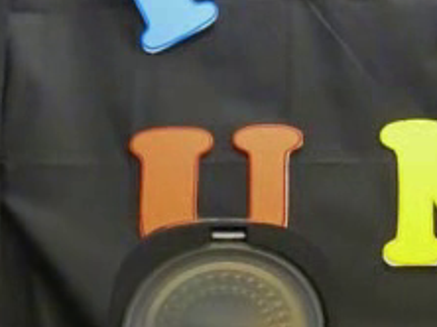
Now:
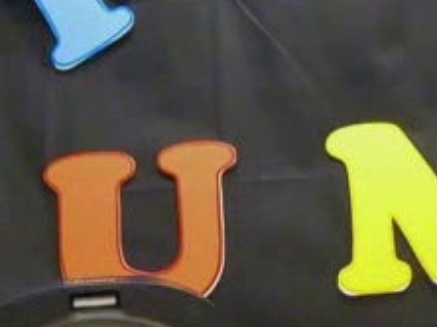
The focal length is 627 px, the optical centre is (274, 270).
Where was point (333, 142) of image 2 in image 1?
[386, 134]
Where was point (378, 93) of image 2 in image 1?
[428, 94]
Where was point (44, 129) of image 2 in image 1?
[131, 103]
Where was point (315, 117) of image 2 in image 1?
[373, 110]
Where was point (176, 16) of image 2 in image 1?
[254, 13]
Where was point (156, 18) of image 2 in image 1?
[237, 14]
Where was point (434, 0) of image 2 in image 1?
out of view
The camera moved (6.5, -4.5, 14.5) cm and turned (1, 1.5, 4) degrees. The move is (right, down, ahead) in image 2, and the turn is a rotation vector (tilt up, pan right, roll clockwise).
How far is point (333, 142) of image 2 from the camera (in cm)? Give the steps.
In image 1: (386, 134)
Lens distortion: too large to triangulate
Estimated depth: about 93.4 cm
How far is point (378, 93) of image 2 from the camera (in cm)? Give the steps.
In image 1: (428, 94)
Lens distortion: too large to triangulate
Estimated depth: about 93.2 cm
